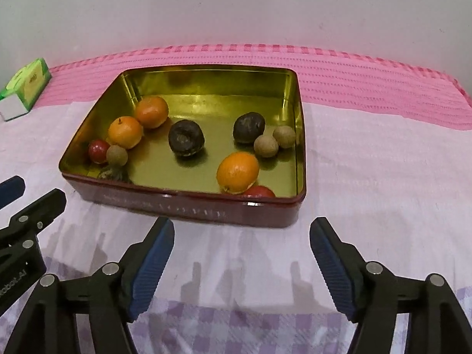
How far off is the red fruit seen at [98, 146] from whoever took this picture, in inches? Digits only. 9
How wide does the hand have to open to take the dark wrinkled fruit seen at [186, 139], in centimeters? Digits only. 4
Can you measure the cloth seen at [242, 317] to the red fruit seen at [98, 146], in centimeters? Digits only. 23
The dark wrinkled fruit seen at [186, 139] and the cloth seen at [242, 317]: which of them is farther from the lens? dark wrinkled fruit
